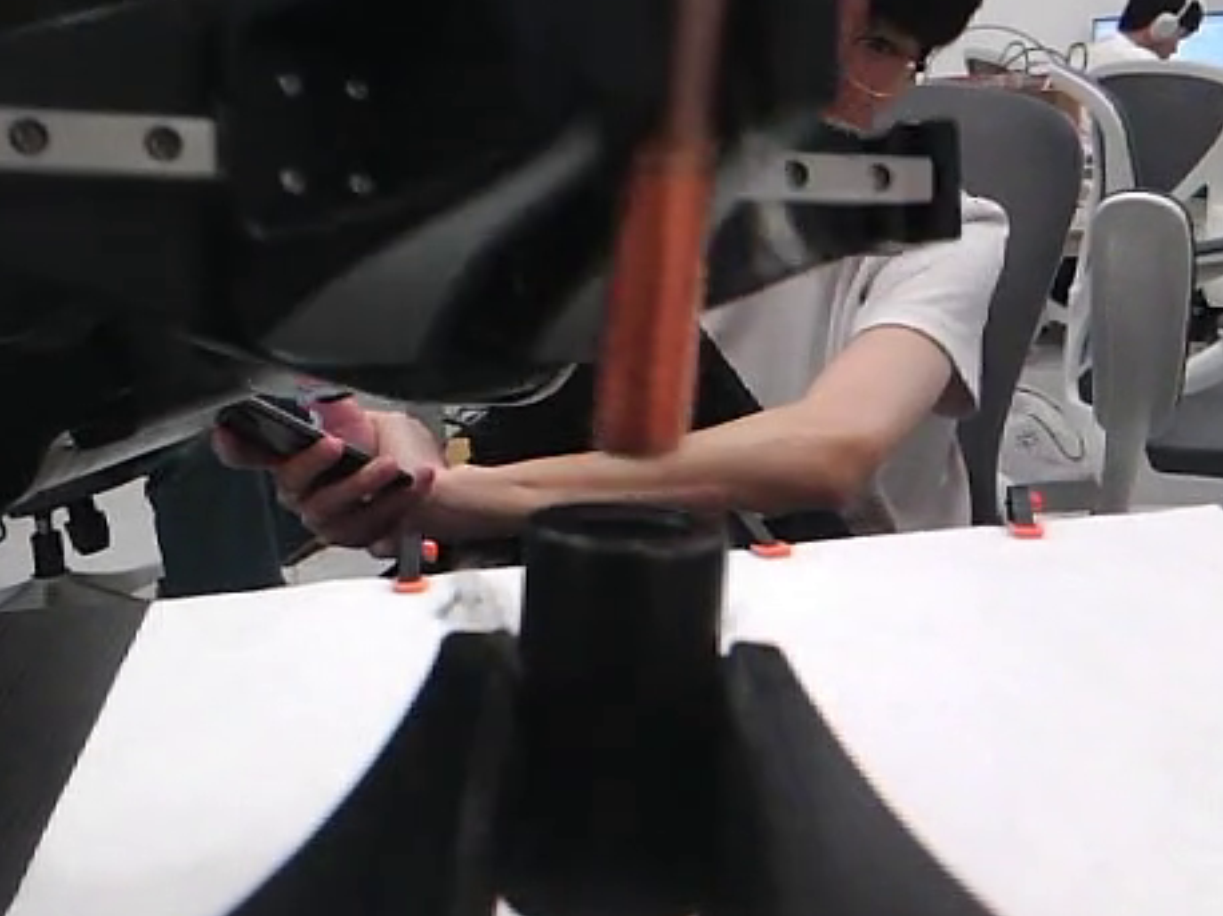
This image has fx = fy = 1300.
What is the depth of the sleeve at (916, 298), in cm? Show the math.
Real span ≈ 9.3 cm
Edge pixels: (861, 288), (987, 312)
Span in the image = √((987 − 861)² + (312 − 288)²) = 128 px
Depth = focal length × real span / span in the image = 1300 × 9.3 / 128 = 94.5 cm
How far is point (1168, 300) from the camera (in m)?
1.233
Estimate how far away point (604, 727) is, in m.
0.102
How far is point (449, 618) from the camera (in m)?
0.642
